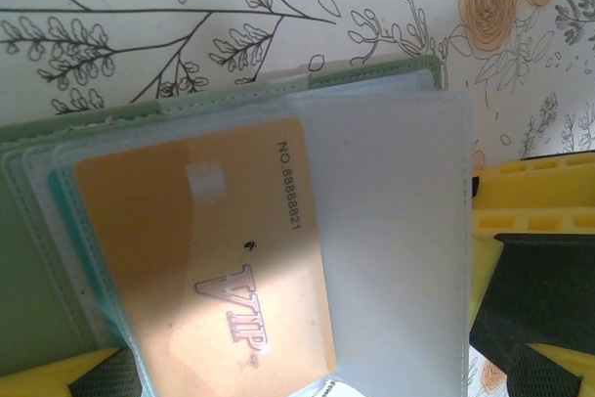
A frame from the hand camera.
the frosted page @ x=401, y=264 distance to camera: 9.0 cm
pre-approach fingertip alignment for the beige card @ x=210, y=284: left 2.8 cm, then up 1.7 cm
the frosted page @ x=401, y=264 horizontal side vs hand: right
jaw tips to the beige card @ x=210, y=284 forward along the gripper's pointing direction: 0.9 cm
EE vertical move in image to aim at the frosted page @ x=401, y=264: up
